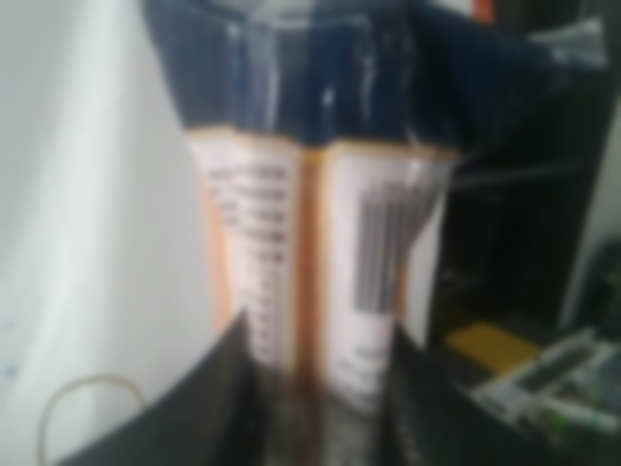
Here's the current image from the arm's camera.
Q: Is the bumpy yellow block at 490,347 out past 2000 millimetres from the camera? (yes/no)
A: Yes.
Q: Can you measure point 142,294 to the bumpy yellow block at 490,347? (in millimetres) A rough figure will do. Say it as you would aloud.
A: Two thousand two hundred twenty-six millimetres.
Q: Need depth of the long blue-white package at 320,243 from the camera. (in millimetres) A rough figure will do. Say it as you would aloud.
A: Seventy-six millimetres.
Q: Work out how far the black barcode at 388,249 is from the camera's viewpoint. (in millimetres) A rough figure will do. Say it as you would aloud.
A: Seventy-six millimetres.
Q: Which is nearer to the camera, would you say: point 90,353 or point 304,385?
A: Point 304,385.
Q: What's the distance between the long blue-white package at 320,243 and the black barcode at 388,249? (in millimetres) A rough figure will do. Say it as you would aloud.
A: Eleven millimetres.
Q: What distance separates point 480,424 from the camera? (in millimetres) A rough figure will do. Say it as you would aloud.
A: Sixty-nine millimetres.
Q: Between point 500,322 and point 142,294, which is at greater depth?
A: Point 500,322.
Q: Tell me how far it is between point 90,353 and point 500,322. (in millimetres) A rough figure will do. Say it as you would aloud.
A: Two thousand five hundred forty-two millimetres.
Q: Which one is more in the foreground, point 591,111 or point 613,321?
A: Point 591,111.
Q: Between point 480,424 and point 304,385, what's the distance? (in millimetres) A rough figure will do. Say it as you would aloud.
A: Twenty-nine millimetres.
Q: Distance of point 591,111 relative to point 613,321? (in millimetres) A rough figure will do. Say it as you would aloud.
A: One thousand two hundred four millimetres.
